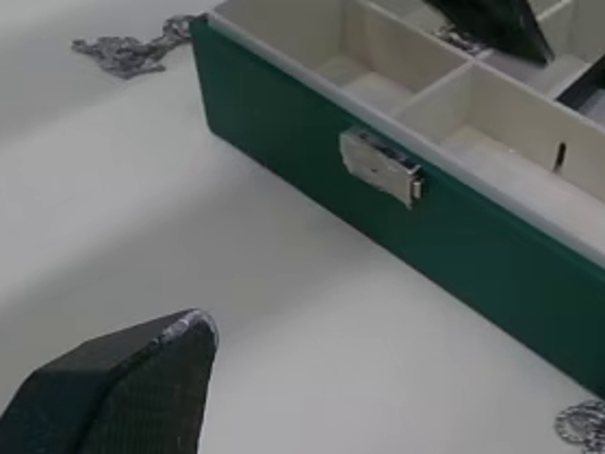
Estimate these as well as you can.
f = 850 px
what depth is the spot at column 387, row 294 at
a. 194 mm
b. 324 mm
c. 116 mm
b.

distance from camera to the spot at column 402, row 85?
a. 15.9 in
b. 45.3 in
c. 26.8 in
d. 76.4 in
a.

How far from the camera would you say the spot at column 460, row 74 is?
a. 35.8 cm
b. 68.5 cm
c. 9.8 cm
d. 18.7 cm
a.

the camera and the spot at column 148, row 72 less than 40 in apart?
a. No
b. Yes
b.

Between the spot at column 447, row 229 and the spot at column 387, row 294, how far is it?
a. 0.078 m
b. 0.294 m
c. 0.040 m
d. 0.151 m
c.

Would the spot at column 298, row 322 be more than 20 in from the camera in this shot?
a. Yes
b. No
b.

